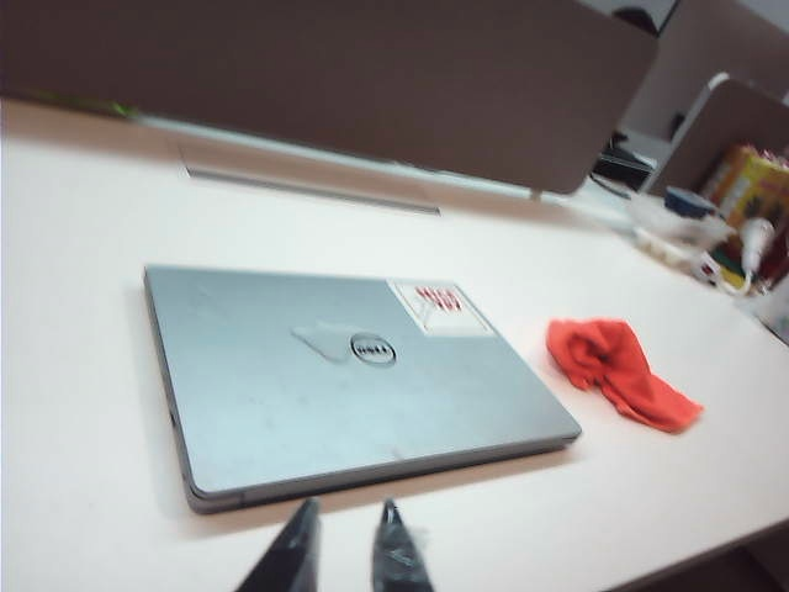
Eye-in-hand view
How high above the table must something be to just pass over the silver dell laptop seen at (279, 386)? 0.8 inches
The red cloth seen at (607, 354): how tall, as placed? 2.4 inches
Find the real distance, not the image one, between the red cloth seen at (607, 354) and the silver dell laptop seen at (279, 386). 13.9 inches
